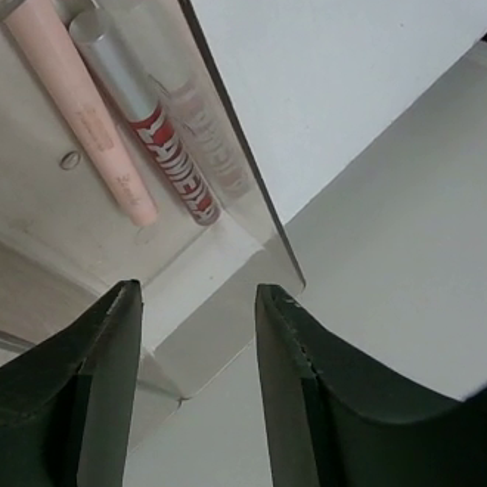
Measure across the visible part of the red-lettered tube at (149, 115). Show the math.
Real size ≈ 1.2 cm
Opposite edges: (132, 128), (163, 107)
Size in pixels = √((163 − 132)² + (128 − 107)²) = 37 px
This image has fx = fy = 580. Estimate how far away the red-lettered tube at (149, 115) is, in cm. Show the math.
Depth = focal length × real size / size in pixels = 580 × 1.2 / 37 = 18.8 cm
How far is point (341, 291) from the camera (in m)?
0.43
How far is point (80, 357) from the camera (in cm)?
9.3
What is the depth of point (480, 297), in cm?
40.3
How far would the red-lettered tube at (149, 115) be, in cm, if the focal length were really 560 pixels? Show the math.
Depth = focal length × real size / size in pixels = 560 × 1.2 / 37 = 18.2 cm
